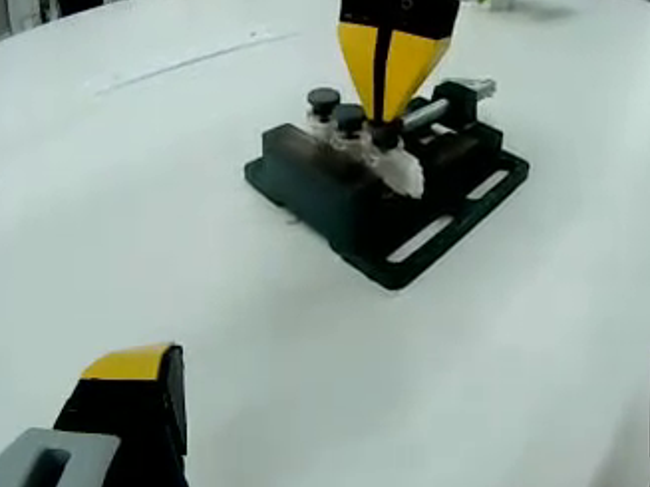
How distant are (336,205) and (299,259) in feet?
0.126

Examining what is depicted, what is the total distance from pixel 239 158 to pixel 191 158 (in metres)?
0.038

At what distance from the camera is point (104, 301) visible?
203mm

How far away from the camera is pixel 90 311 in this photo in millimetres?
197

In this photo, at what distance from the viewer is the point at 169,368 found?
4.19 inches

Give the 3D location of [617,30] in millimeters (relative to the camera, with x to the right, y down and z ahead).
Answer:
(607, -439, 648)

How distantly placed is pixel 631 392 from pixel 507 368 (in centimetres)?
6.1

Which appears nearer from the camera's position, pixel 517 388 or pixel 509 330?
pixel 517 388

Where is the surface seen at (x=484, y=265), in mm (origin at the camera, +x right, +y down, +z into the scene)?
(83, 13, 213)

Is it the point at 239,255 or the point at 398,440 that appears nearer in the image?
the point at 398,440

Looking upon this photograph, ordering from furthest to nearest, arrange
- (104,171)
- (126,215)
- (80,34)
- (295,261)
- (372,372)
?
(80,34)
(104,171)
(126,215)
(295,261)
(372,372)

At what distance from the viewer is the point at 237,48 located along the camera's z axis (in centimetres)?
48.5

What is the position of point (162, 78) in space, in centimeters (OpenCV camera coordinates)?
(-18.9, -17.2, 42.1)

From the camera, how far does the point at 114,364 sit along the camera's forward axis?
0.095 metres

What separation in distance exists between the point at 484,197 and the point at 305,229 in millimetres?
111

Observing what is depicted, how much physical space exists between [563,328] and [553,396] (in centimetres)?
3.9

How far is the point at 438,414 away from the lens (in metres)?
0.156

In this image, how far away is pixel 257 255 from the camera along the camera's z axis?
0.226 meters

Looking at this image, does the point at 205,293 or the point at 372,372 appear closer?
the point at 372,372

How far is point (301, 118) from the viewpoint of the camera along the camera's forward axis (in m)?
0.339

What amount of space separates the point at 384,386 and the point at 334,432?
29 mm

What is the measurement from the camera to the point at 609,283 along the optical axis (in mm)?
193

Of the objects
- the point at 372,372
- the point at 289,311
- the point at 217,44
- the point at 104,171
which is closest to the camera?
the point at 372,372
